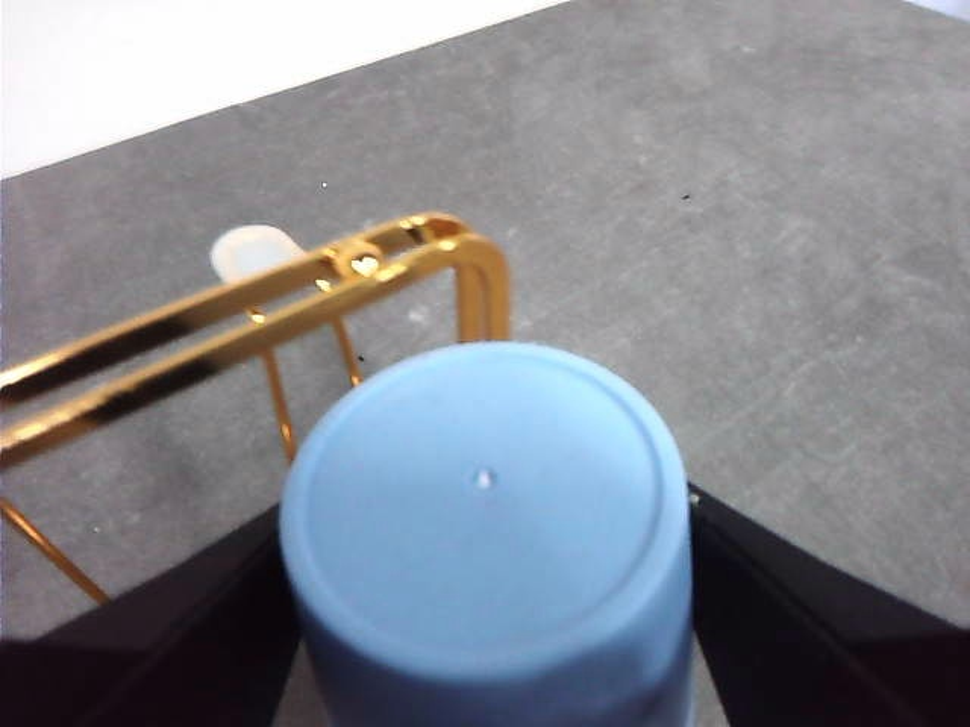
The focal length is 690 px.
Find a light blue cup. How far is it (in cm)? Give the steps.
Pixel: (482, 521)
Edge pixels: (281, 534), (687, 534)
Size in the image = 687 - 281 = 406 px
Real size ~ 5.3 cm
Distance = focal length * real size / size in the image = 690 * 5.3 / 406 = 9.0 cm
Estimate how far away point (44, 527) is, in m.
0.277
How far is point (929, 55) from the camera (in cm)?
53.0
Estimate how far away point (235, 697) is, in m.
0.096
